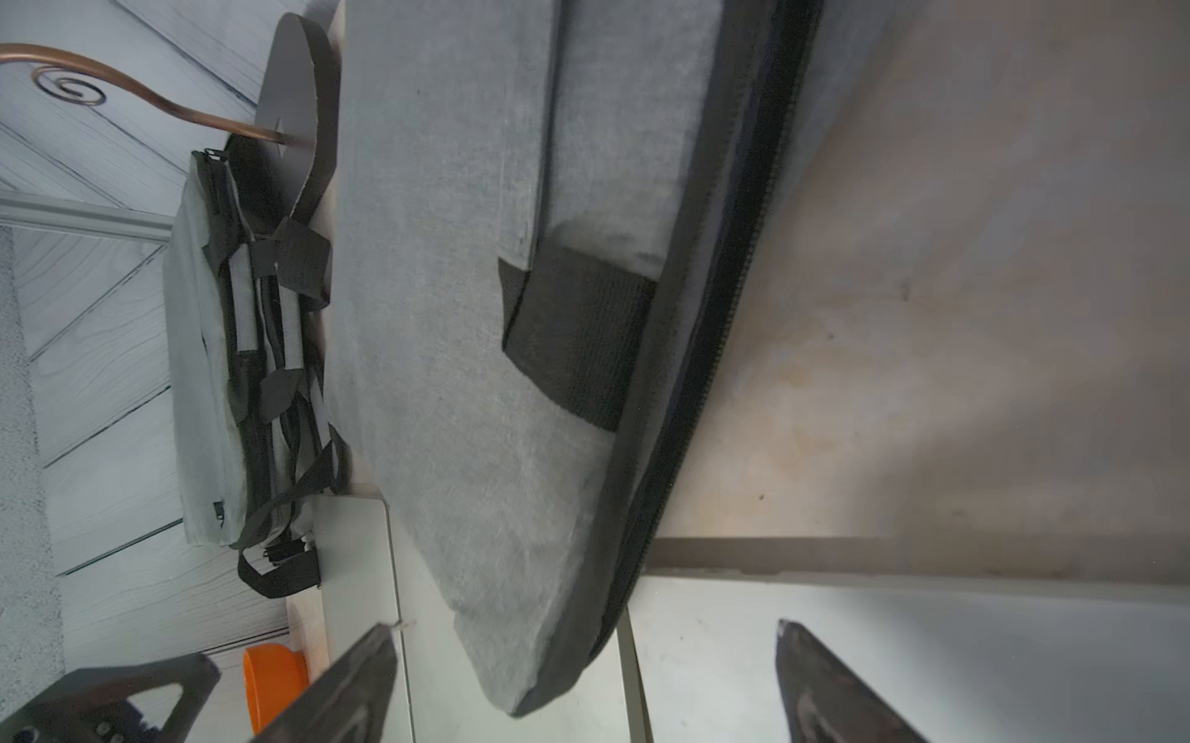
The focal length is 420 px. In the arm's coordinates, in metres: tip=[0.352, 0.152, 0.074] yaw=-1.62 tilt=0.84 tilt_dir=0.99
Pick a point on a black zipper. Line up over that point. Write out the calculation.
Black zipper: at (750, 153)
Going straight down, the gripper lands at: (714, 542)
Gap right in the image: about 0.022 m
Gap up in the image: about 0.099 m
Image right, in the arm's axes = (cos(yaw), sin(yaw)) = (cos(-1.62), sin(-1.62)) = (-0.049, -0.999)
Image up, in the arm's axes = (-sin(yaw), cos(yaw)) = (0.999, -0.049)
Move = gap right * image right + gap up * image up = 0.022 * (-0.049, -0.999) + 0.099 * (0.999, -0.049) = (0.098, -0.027) m
Goal = tip + move = (0.352, 0.152) + (0.098, -0.027) = (0.450, 0.125) m
Length of the move = sqrt(0.098^2 + (-0.027)^2) = 0.102 m
Lined up already (within 0.02 m)? 0.102 >= 0.02, so no
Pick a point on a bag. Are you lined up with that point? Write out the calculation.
Bag: at (564, 143)
Going straight down, the gripper lands at: (714, 542)
Gap right in the image: about -0.022 m
Gap up in the image: about 0.110 m
Image right, in the arm's axes = (cos(yaw), sin(yaw)) = (cos(-1.62), sin(-1.62)) = (-0.049, -0.999)
Image up, in the arm's axes = (-sin(yaw), cos(yaw)) = (0.999, -0.049)
Move = gap right * image right + gap up * image up = -0.022 * (-0.049, -0.999) + 0.110 * (0.999, -0.049) = (0.111, 0.017) m
Goal = tip + move = (0.352, 0.152) + (0.111, 0.017) = (0.463, 0.169) m
Length of the move = sqrt(0.111^2 + 0.017^2) = 0.112 m
Lined up (within 0.02 m)? 0.112 >= 0.02, so no
